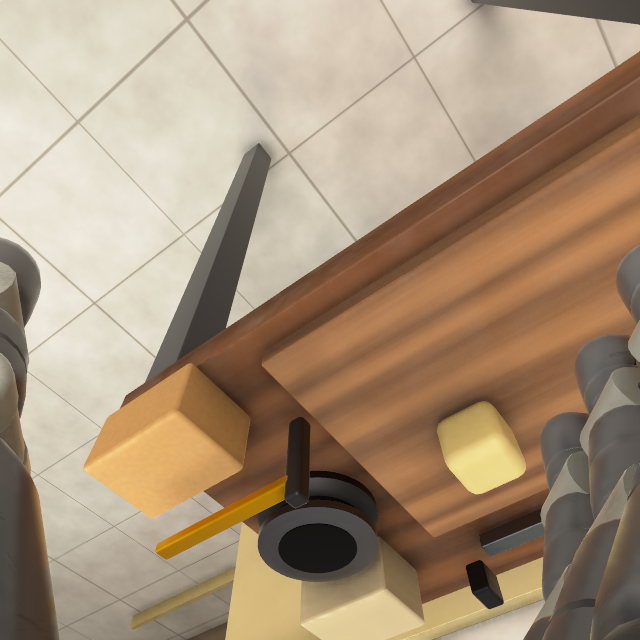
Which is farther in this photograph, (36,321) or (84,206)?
(36,321)

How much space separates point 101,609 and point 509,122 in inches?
88.57

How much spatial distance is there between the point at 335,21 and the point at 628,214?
2.906 feet

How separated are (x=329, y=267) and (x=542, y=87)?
947 millimetres

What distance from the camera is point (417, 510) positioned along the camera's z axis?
0.495 m

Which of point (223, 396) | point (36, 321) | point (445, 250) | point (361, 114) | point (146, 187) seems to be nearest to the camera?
point (445, 250)

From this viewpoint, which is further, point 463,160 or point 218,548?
point 218,548

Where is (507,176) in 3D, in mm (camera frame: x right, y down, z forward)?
(121, -93, 347)

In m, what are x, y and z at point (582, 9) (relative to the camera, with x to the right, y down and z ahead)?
(0.286, -0.339, 0.585)

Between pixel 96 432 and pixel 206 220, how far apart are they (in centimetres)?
79.2

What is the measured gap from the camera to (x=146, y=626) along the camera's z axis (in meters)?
2.198

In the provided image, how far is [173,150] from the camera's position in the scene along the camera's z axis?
3.856ft

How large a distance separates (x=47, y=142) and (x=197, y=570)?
1.562 metres

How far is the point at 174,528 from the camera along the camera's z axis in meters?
1.864

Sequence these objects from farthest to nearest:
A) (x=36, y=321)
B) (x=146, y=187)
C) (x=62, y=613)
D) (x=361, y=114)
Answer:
(x=62, y=613)
(x=36, y=321)
(x=146, y=187)
(x=361, y=114)

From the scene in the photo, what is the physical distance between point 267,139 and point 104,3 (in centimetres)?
39.2

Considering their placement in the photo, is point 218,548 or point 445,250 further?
point 218,548

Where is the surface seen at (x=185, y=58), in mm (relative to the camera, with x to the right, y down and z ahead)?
(-270, -526, 1078)

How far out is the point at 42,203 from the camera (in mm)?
1239

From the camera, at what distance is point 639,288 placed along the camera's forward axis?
132 mm

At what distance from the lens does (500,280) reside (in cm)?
36.7

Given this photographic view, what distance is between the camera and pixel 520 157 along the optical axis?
0.341 m

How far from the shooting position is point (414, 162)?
1190mm
